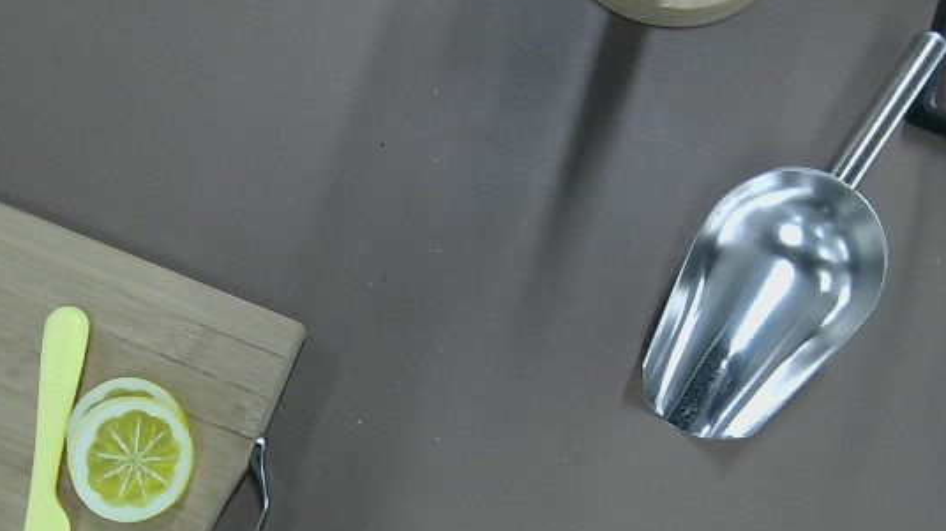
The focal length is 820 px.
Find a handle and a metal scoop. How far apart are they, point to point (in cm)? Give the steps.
Handle: pixel (927, 46), depth ≈ 41.7 cm
Metal scoop: pixel (779, 283), depth ≈ 43.5 cm
Offset across the image ≈ 13.9 cm
Depth offset = 43.5 − 41.7 = 1.8 cm
Distance = √(offset across the image² + depth offset²) = √(13.9² + 1.8²) = 14.0 cm
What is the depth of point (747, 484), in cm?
44.6
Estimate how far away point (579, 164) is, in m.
0.462
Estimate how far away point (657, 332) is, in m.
0.433
